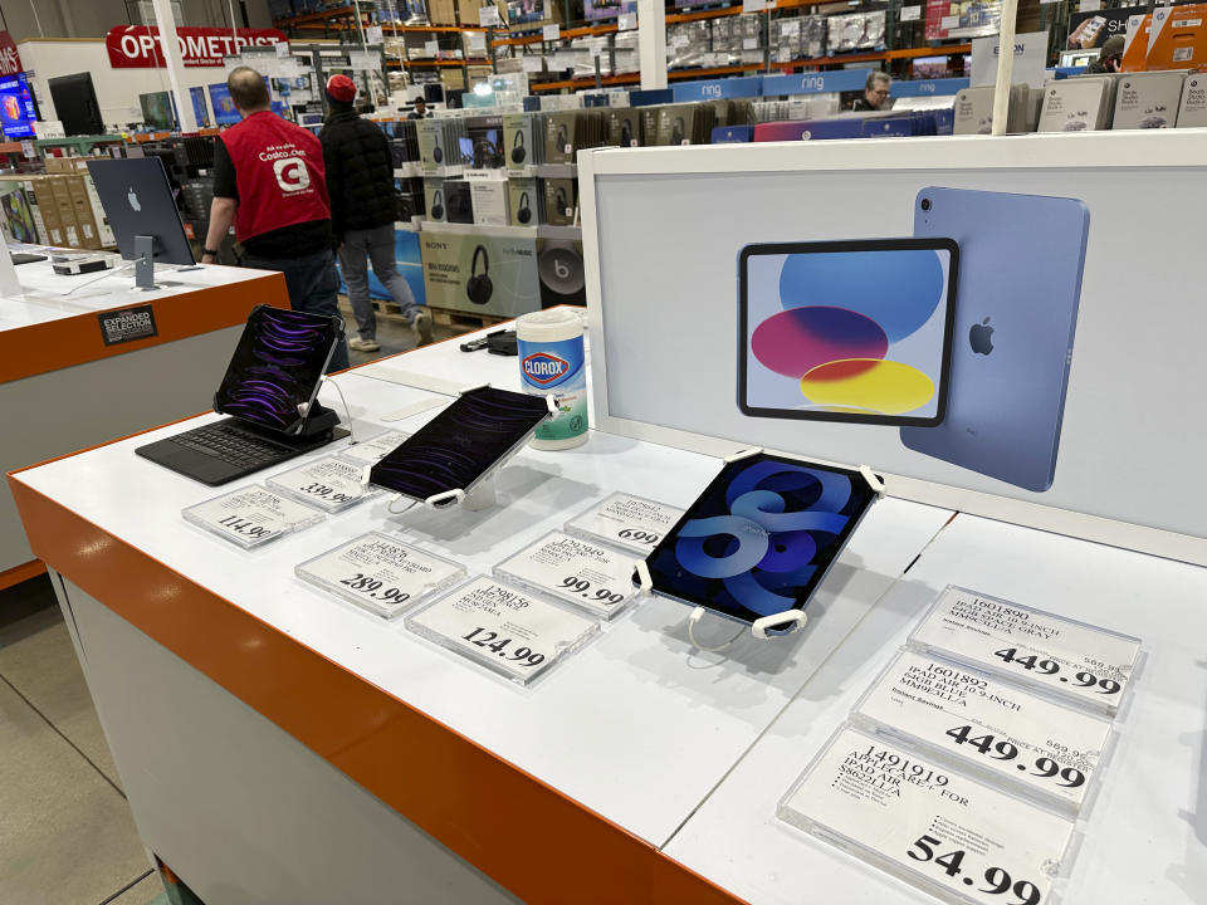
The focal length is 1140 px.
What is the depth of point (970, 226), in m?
0.959
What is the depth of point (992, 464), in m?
1.002
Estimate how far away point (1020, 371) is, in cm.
96.5
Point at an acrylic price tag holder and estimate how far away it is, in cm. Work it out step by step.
Pixel: (987, 727)
Edge pixels: (871, 686), (1098, 769)
Size in pixels = sqrt((1098 - 871)^2 + (769 - 686)^2) = 242 px
Actual size ≈ 17.3 cm
Depth = focal length * actual size / size in pixels = 1140 * 17.3 / 242 = 81.5 cm
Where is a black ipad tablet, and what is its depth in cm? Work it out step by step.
Pixel: (761, 537)
Edge pixels: (655, 592), (866, 479)
Size in pixels = sqrt((866 - 655)^2 + (592 - 479)^2) = 239 px
Actual size ≈ 19.5 cm
Depth = focal length * actual size / size in pixels = 1140 * 19.5 / 239 = 93.0 cm
